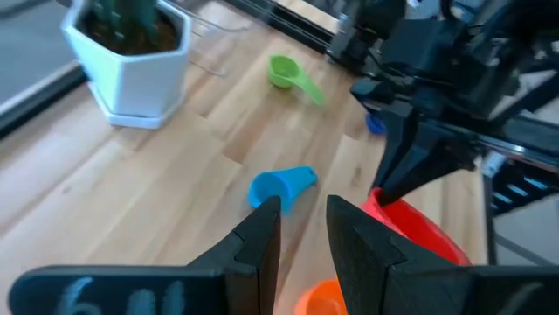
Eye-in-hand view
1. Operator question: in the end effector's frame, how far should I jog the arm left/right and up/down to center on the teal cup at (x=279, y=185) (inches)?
To line the gripper up with the teal cup at (x=279, y=185) in its own frame, it should move 0.5 inches to the left and 4.9 inches down.
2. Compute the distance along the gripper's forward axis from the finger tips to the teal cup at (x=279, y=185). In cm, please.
About 28.6 centimetres.
